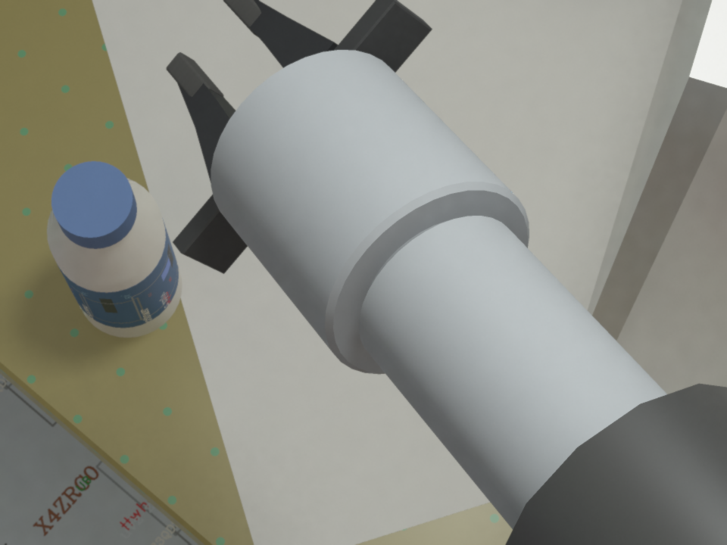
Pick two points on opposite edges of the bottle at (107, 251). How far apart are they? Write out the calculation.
Physical size: about 4.3 cm
Edges: (62, 274), (164, 223)
Apparent size = sqrt((164 - 62)^2 + (274 - 223)^2) = 114 px
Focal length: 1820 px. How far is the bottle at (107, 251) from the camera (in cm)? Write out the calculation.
Distance = focal length * physical size / apparent size = 1820 * 4.3 / 114 = 68.6 cm
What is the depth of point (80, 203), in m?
0.67
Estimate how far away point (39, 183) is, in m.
0.79
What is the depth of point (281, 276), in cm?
44.3
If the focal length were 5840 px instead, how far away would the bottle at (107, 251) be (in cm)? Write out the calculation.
Distance = focal length * physical size / apparent size = 5840 * 4.3 / 114 = 220.3 cm
